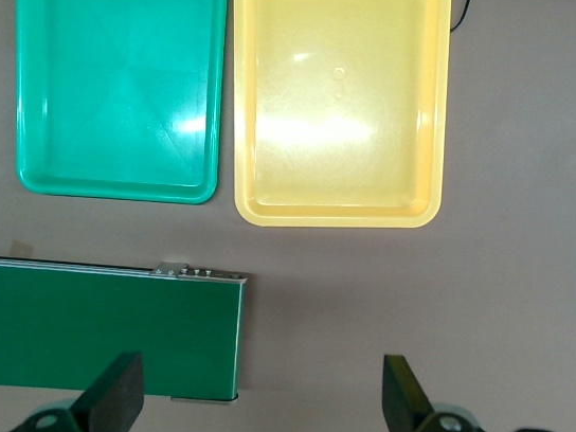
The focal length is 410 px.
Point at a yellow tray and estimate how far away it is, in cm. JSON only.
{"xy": [341, 39], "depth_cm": 52.7}
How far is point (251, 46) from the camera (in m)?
0.517
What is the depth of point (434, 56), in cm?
51.2
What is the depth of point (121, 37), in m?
0.522
